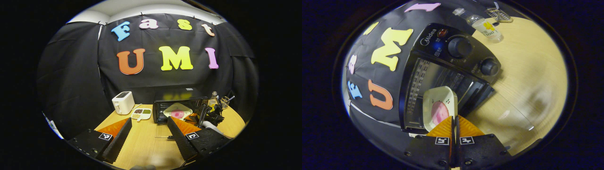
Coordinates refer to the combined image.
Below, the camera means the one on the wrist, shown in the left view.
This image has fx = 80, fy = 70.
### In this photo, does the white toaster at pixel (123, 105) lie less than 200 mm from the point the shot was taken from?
No

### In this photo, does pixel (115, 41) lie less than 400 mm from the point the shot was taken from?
No

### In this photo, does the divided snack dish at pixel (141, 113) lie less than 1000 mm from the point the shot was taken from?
Yes

